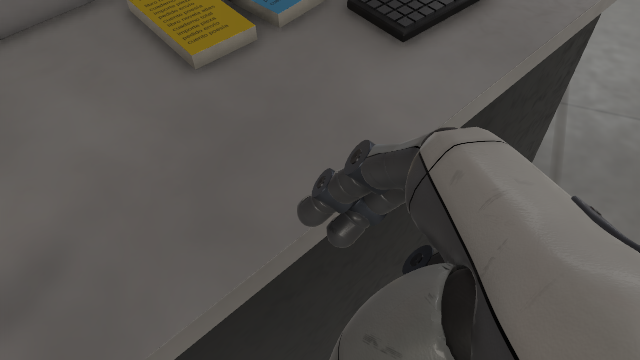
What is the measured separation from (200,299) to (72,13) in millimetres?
593

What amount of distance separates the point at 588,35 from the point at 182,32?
81.5 cm

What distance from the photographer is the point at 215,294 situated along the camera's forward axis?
477 mm

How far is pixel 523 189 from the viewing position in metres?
0.104

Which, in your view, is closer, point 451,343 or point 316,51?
point 451,343

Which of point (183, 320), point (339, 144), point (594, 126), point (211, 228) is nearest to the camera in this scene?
point (183, 320)

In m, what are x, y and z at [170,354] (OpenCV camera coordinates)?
(-0.143, 0.166, 0.465)

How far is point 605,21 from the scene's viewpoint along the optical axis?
2632 mm

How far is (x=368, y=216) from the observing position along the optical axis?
21.3cm

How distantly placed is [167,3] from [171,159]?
1.043 ft

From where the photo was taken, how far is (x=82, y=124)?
63.6cm

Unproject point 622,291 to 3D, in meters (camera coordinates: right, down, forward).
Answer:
(0.045, 0.017, 0.073)

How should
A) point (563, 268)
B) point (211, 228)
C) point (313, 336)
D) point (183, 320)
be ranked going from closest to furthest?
1. point (563, 268)
2. point (183, 320)
3. point (211, 228)
4. point (313, 336)

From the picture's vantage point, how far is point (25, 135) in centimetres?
62.6

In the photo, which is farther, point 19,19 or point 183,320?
point 19,19

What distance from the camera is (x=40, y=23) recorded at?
31.15 inches

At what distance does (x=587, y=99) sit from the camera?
2242 mm

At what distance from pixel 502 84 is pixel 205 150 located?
0.421m

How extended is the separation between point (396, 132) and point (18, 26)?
2.040 ft

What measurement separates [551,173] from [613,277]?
209.2 cm

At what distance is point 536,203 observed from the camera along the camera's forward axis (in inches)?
3.89

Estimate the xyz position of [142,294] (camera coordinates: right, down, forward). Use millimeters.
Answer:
(-174, 112, 479)
